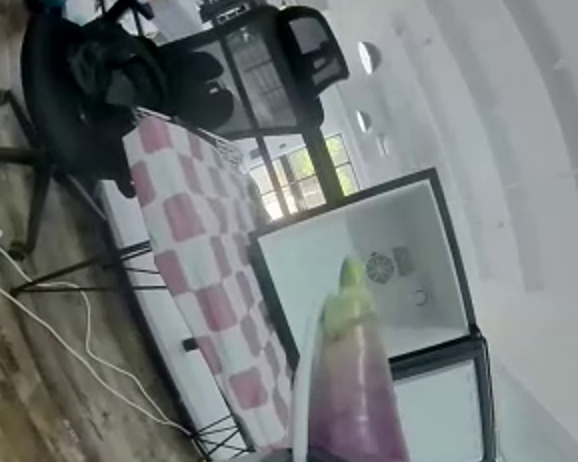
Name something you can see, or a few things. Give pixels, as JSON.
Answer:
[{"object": "eggplant", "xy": [353, 389]}]

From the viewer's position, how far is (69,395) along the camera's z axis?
0.811m

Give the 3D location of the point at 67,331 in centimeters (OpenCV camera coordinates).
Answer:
(-83.3, 33.2, 92.9)

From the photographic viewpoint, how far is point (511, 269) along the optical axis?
4.042m

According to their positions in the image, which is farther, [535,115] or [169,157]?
[535,115]

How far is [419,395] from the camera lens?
2.129ft

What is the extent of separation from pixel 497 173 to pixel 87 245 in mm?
5022

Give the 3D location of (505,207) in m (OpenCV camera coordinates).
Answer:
(3.167, -0.490, 4.018)

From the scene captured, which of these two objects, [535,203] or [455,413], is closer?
[455,413]

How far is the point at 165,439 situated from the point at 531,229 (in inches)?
187.05

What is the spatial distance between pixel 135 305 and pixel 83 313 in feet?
0.900

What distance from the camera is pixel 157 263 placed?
57.6 cm

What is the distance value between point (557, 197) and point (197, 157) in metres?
4.132

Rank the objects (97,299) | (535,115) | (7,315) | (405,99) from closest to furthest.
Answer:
(7,315), (97,299), (535,115), (405,99)

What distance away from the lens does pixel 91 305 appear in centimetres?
108.7

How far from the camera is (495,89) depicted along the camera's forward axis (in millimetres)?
3643

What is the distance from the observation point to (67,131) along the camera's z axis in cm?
67.4

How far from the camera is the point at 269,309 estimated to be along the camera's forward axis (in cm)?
78.1
